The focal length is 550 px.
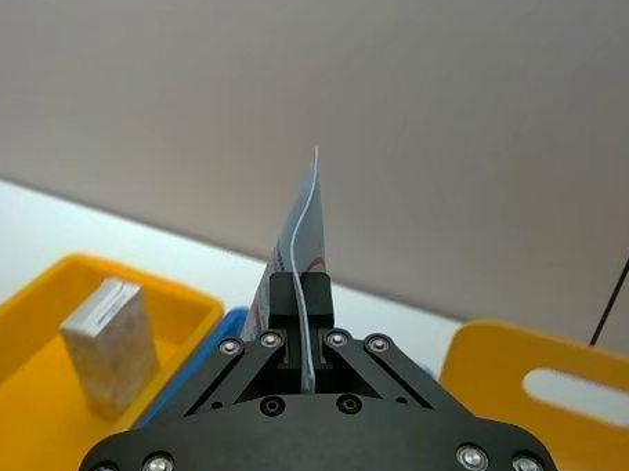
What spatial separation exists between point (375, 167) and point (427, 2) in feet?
0.485

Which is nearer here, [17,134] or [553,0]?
[553,0]

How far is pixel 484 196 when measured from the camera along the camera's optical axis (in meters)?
0.470

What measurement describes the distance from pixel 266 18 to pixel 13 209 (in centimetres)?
43.6

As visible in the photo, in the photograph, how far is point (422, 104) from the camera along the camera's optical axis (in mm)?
445

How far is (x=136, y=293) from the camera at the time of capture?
412 mm

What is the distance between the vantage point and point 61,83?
0.582 metres

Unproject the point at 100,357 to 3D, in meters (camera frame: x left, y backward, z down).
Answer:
(0.156, -0.387, 0.089)

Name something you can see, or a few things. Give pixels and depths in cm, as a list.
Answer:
- whitish pack [115, 337]: 39.5 cm

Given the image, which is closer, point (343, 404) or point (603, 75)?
point (343, 404)

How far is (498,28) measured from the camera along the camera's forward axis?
1.304ft

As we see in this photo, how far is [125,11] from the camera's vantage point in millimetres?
497

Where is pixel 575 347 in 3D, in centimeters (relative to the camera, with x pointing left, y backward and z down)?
(-17.6, -38.0, 7.6)

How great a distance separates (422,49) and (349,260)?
9.26 inches

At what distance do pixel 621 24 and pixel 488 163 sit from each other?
13.2 cm

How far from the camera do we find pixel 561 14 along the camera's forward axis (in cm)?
38.1

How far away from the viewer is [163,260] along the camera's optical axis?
618 mm

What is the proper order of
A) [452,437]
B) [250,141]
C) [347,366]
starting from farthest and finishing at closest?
[250,141], [347,366], [452,437]
